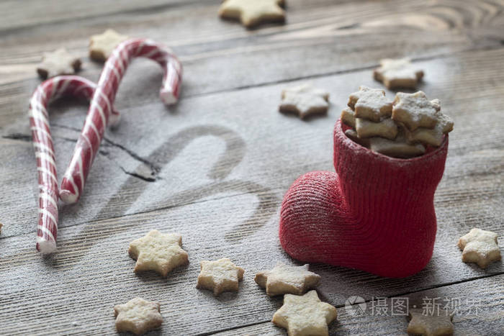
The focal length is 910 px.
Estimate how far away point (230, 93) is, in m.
0.684
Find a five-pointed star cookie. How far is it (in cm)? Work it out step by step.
Pixel: (287, 280)
Endpoints: (255, 280), (320, 278)
Size in the image = √((320 − 255)² + (280 − 278)²) = 65 px
Real size ≈ 3.6 cm
Depth = focal length × real size ÷ size in the image = 910 × 3.6 ÷ 65 = 50.4 cm
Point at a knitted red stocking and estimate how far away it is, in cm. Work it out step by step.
Pixel: (364, 210)
Endpoints: (281, 226), (433, 197)
Size in the image = √((433 − 281)² + (226 − 197)²) = 155 px
Real size ≈ 8.6 cm
Depth = focal length × real size ÷ size in the image = 910 × 8.6 ÷ 155 = 50.5 cm
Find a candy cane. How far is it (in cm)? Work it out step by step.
Pixel: (47, 150)
Endpoints: (40, 251), (59, 77)
Size in the image = √((59 − 40)² + (251 − 77)²) = 175 px
Real size ≈ 11.5 cm
Depth = focal length × real size ÷ size in the image = 910 × 11.5 ÷ 175 = 59.8 cm
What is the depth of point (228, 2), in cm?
78.2
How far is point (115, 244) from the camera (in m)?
0.549
